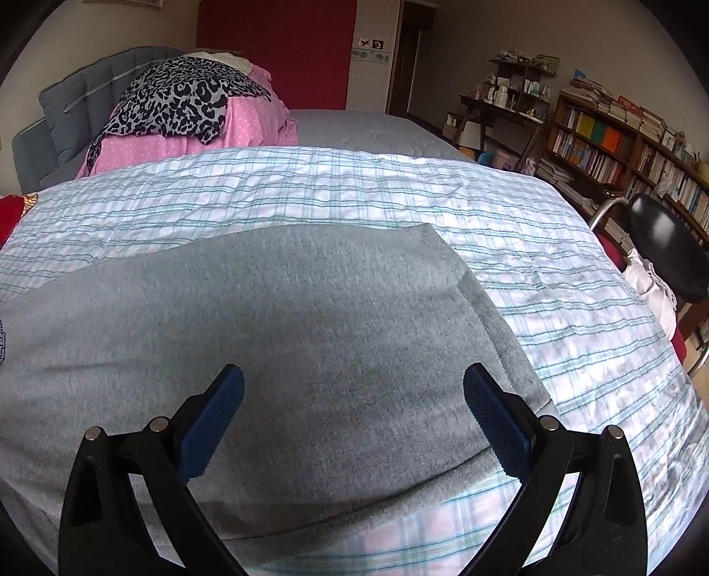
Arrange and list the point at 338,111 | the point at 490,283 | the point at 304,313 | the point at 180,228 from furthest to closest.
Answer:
the point at 338,111
the point at 180,228
the point at 490,283
the point at 304,313

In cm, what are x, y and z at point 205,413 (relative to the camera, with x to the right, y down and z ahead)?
(-4.7, 3.9, 7.2)

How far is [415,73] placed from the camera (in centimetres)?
382.5

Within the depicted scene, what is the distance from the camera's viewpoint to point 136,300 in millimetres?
193

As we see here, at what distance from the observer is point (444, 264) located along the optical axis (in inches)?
9.66

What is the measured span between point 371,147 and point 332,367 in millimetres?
1240

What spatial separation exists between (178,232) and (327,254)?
198 millimetres

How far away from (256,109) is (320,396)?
0.923 metres

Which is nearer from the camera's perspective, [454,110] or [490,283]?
[490,283]

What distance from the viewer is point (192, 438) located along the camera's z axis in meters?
0.061

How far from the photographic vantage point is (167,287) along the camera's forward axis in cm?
20.5

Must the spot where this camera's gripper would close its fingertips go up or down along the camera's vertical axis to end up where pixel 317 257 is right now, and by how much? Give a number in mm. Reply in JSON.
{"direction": "up", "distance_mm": 64}

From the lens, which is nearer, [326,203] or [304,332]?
[304,332]

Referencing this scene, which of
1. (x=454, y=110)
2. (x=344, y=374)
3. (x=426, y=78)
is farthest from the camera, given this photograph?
(x=426, y=78)

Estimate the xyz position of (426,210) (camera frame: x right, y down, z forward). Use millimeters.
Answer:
(96, -104, 334)

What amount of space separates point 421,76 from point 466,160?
3.924m

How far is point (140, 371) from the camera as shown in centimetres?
14.9

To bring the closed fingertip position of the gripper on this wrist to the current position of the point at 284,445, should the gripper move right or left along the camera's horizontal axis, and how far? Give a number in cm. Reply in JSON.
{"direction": "left", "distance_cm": 3.8}

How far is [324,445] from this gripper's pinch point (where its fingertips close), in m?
0.051

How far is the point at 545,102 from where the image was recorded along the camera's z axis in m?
1.577

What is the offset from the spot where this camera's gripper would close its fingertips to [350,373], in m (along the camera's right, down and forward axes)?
(-0.002, 0.017, 0.042)

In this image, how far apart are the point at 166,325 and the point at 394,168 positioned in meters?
0.382

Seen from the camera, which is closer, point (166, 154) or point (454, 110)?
point (166, 154)

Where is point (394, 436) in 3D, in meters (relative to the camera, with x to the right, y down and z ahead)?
(0.025, 0.086, 0.144)

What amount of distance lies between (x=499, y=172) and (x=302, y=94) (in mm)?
2927

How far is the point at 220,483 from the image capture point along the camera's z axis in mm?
108

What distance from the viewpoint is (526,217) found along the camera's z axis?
14.04 inches
